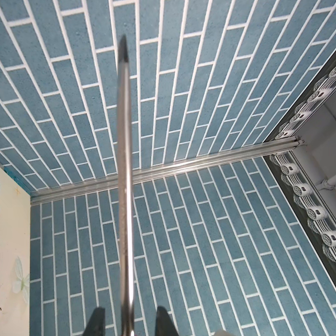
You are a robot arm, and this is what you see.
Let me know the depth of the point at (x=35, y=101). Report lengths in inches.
Approx. 16.8 in.
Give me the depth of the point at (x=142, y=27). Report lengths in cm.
Approx. 39.5 cm.
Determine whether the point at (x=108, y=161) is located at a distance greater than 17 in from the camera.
Yes.
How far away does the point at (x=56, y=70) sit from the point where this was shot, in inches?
Approx. 15.5 in.
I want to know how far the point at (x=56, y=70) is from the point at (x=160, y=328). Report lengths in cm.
Approx. 44.3 cm.
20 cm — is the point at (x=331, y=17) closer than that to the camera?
No.
